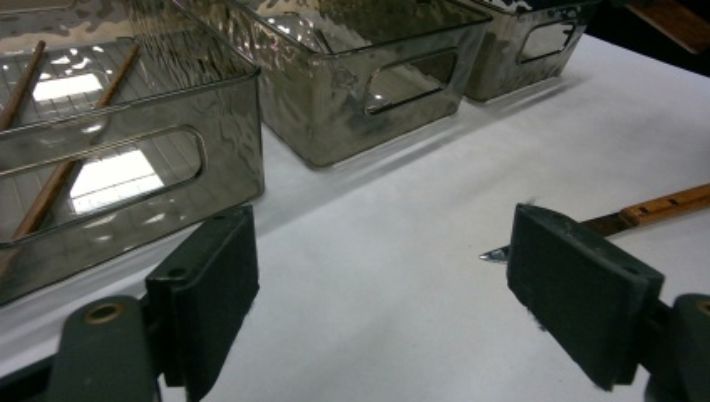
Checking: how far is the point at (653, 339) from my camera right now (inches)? 2.5 in
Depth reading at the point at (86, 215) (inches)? 5.8 in
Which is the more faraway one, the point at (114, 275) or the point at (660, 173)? the point at (660, 173)
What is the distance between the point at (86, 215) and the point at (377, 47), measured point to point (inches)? 6.3 in
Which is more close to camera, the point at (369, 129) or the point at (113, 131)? the point at (113, 131)
